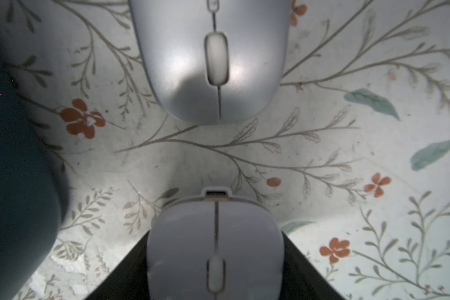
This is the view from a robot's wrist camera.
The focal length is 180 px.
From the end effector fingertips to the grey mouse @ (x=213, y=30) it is 0.09 m.
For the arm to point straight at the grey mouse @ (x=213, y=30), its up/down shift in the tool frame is 0.09 m up.
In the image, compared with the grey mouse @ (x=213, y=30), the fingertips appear lower.
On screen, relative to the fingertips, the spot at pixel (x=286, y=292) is lower.
